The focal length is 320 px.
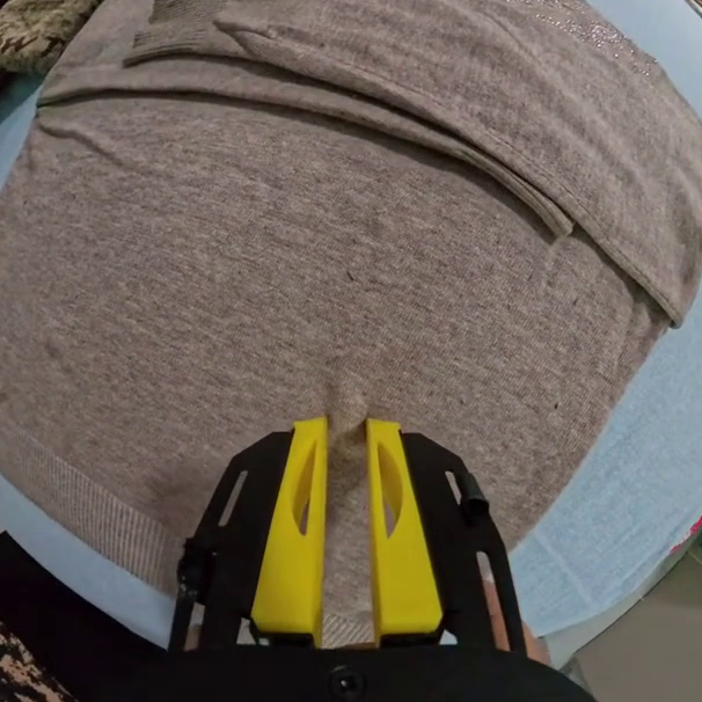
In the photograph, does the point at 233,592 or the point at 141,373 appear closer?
the point at 233,592

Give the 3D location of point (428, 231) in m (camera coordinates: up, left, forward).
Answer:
(0.059, -0.036, 0.151)

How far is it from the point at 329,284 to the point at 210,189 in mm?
84

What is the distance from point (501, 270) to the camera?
0.491ft

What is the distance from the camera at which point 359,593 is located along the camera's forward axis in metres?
0.167

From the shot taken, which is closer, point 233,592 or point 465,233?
point 233,592

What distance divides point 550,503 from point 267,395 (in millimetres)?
174

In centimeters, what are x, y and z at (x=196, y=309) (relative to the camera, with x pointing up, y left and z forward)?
(2.5, 8.0, 16.0)

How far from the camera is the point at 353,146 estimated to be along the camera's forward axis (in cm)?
15.1

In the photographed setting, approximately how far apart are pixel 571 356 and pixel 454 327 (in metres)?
0.067

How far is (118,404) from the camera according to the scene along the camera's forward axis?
168 mm

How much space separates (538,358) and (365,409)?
0.093m

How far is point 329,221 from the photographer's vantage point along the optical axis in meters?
0.154

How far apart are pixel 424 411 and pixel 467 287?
0.211ft

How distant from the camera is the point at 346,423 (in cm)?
15.8

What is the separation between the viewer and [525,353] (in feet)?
0.495

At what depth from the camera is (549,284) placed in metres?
0.148

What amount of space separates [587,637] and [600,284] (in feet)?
6.543

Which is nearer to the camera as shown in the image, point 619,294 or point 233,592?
point 233,592

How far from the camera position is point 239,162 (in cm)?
15.4

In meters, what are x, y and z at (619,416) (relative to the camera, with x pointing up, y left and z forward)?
(-0.029, -0.161, 0.151)
